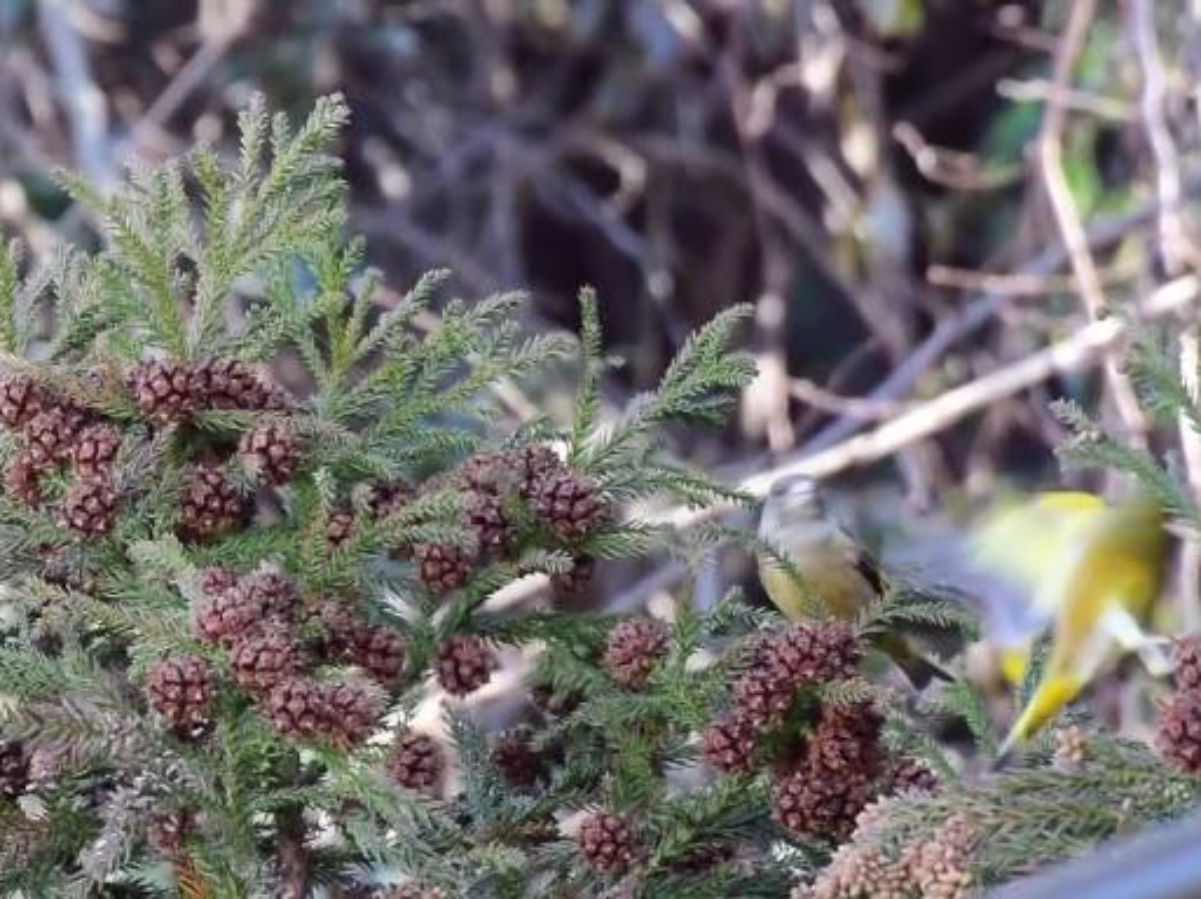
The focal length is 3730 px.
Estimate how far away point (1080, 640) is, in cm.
144.9
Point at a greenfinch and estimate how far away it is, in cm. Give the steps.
Pixel: (1073, 591)
Edge pixels: (1003, 759), (1096, 497)
Span in the image = √((1096 − 1003)² + (759 − 497)²) = 278 px
True span ≈ 10.8 cm
Depth = focal length × true span / span in the image = 3730 × 10.8 / 278 = 144.9 cm
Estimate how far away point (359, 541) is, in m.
0.988
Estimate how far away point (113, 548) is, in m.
0.995
